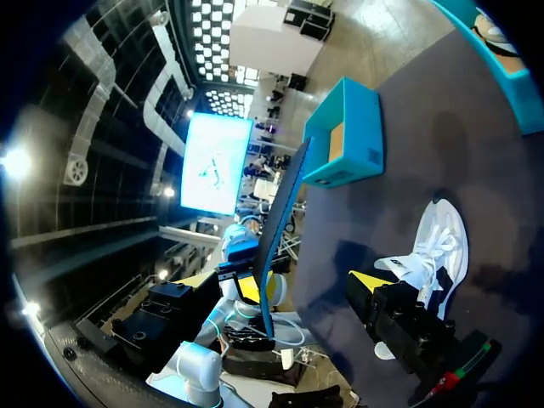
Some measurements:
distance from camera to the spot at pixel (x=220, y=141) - 155 centimeters
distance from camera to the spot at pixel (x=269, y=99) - 561 centimeters
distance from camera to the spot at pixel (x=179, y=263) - 610 centimeters
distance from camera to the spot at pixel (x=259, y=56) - 390 centimeters
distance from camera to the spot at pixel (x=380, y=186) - 45 centimeters
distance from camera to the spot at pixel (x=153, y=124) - 401 centimeters
